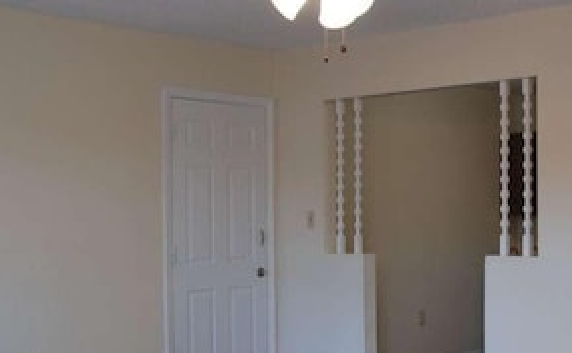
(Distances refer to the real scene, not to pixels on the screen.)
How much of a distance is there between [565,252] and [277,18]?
216 centimetres

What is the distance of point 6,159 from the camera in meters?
5.45

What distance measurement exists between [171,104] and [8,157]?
1.12 meters

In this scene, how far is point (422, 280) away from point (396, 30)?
92.7 inches

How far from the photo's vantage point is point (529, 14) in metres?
5.27

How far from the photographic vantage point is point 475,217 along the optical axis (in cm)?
793

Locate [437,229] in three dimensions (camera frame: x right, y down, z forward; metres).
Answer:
(1.24, 0.43, 7.60)

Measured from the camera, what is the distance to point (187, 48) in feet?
20.5

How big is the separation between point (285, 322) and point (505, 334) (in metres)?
1.77

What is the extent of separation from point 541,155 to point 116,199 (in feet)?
8.38

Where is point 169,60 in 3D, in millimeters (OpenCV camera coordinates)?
(-720, -733, 6156)

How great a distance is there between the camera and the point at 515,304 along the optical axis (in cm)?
529

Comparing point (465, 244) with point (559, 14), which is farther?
point (465, 244)

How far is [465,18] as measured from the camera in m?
5.50

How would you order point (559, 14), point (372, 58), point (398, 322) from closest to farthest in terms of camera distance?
point (559, 14)
point (372, 58)
point (398, 322)

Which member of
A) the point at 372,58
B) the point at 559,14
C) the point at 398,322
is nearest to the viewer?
the point at 559,14

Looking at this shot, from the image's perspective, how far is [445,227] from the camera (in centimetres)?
766

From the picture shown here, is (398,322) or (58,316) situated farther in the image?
(398,322)

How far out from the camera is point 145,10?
5437mm

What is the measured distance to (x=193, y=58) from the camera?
247 inches

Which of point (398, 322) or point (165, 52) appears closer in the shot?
point (165, 52)

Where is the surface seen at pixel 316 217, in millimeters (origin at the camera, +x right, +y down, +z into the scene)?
(213, 277, 6426)

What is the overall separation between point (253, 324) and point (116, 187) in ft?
4.49
